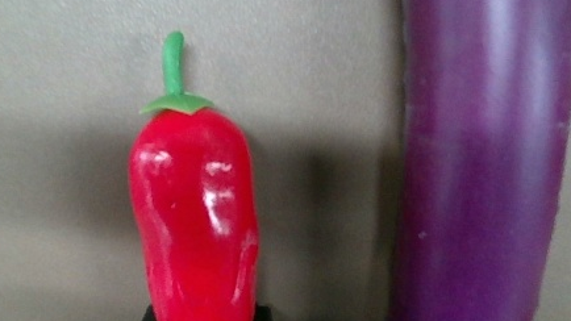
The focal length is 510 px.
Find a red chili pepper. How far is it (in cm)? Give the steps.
Position in the image: (190, 154)
Opposite edges: (144, 248), (256, 236)
Size in pixels = sqrt((256 - 144)^2 + (248 - 236)^2) = 113 px
Actual size ≈ 2.8 cm
Distance from the camera = focal length * actual size / size in pixels = 510 * 2.8 / 113 = 12.6 cm
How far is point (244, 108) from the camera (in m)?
0.147
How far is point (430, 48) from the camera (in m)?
0.126
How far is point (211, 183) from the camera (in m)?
0.120
